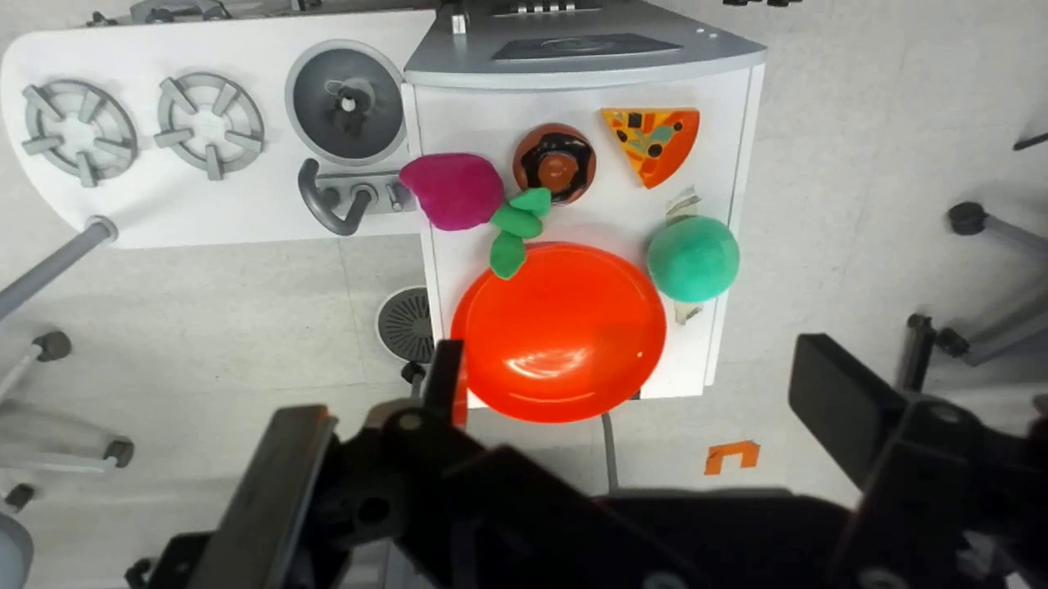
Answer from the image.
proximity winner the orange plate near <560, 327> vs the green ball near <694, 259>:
The green ball
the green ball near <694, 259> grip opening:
6.8 centimeters
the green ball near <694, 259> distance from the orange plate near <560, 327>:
13.9 centimeters
